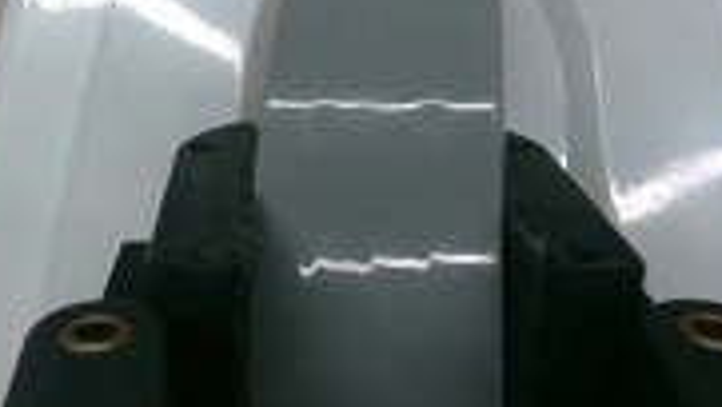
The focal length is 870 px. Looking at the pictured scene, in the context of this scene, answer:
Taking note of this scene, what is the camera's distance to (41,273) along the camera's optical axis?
0.112 meters

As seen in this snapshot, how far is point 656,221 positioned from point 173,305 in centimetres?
7.6

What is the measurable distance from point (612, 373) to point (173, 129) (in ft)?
0.243

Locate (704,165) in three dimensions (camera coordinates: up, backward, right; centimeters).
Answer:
(0.6, -13.1, 4.9)

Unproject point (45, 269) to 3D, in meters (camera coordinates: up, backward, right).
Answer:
(-0.009, -0.113, -0.042)

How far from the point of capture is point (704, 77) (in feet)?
0.458

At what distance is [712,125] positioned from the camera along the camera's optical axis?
0.442 ft

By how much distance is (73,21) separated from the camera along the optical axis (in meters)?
0.137

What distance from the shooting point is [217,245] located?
76 millimetres

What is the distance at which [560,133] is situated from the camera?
134 mm

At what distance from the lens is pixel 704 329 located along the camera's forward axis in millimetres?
75

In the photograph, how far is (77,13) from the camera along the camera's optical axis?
5.41 inches

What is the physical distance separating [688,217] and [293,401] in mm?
69

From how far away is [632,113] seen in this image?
136 millimetres

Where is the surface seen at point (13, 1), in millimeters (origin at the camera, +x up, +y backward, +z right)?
(34, -139, -59)
